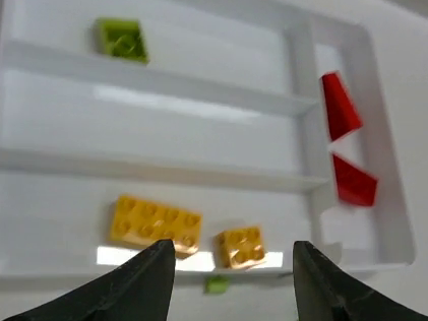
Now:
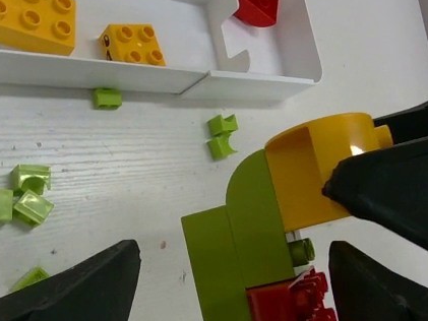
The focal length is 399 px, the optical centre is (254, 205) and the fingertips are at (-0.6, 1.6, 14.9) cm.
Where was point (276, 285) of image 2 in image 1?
out of view
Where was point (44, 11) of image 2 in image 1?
[178, 229]
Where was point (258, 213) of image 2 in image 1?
out of view
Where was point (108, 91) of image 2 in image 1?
[218, 280]
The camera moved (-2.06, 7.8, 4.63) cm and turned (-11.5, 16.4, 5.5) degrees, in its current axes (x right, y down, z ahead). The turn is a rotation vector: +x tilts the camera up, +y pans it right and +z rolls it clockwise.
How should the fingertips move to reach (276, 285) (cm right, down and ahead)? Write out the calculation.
Same point in image 1: out of view, so can't triangulate
Estimated depth ≈ 13.4 cm
Right of the camera = (x − centre x) × depth / focal length = (276 − 254) × 13.4 / 399 = 0.7 cm
Down from the camera = (y − centre y) × depth / focal length = (285 − 205) × 13.4 / 399 = 2.7 cm
From the fingertips = (right, down, depth) − fingertips = (0.7, 2.7, 13.4) − (-0.6, 1.6, 14.9) = (1.3, 1.1, -1.5) cm
Between the fingers? yes
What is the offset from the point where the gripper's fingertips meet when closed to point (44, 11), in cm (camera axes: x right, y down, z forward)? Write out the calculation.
Same point in image 1: (178, 229)
Lens distortion: small
With the camera's turn undone = (178, 229) rotated by (11.5, -16.4, -5.5) degrees = (47, 160)
Parallax in y = 160 − 11 = 149 px
Pixels from centre = 160 − 205 = -45 px
Depth = (focal length × move down − pixels from centre × move ahead) / parallax = (399 × 7.8 − (-45) × 4.63) / 149 = (3112.2 − (-208.35)) / 149 = 3320.55 / 149 = 22.3 cm
Right of the camera ≈ -11.9 cm
Down from the camera ≈ -11.0 cm
From the fingertips = (right, down, depth) − fingertips = (-11.9, -11.0, 22.3) − (-0.6, 1.6, 14.9) = (-11.3, -12.6, 7.4) cm
Between the fingers? no
